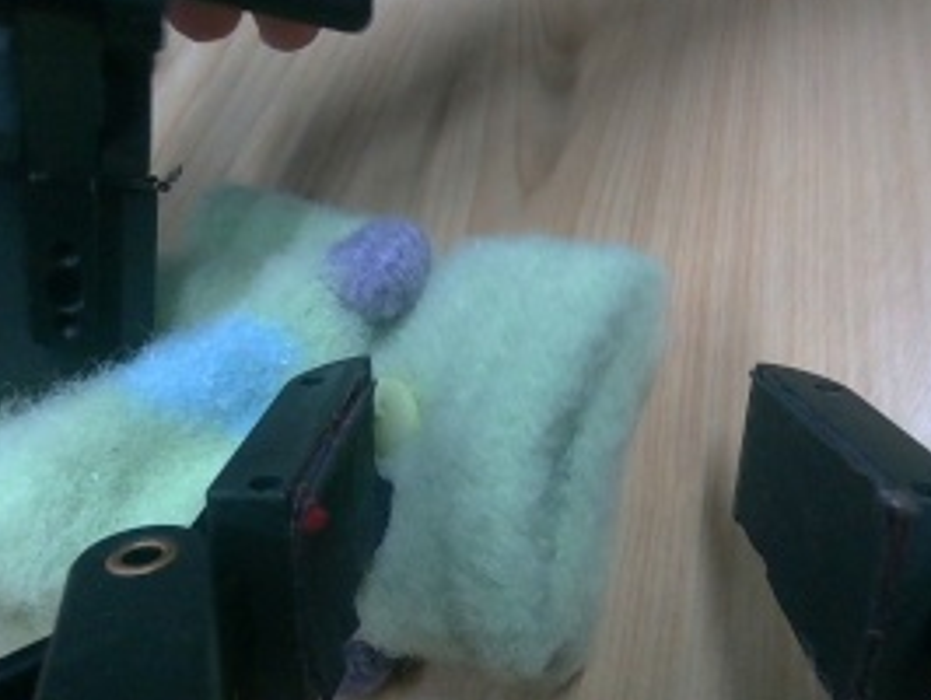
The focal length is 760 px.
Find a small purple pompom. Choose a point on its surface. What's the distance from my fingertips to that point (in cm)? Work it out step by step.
Where the fingertips would meet: pixel (554, 446), depth: about 11.4 cm
Small purple pompom: pixel (379, 264), depth: about 10.8 cm
Ahead = object depth - fingertip depth = 10.8 - 11.4 = -0.6 cm
Right of the fingertips: about -2.5 cm
Down from the fingertips: about -2.6 cm
Distance = sqrt(ahead^2 + right^2 + down^2) = sqrt((-0.6)^2 + (-2.5)^2 + (-2.6)^2) = 3.7 cm
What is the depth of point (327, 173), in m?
0.185
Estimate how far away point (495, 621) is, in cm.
8.5
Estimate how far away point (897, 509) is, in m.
0.063
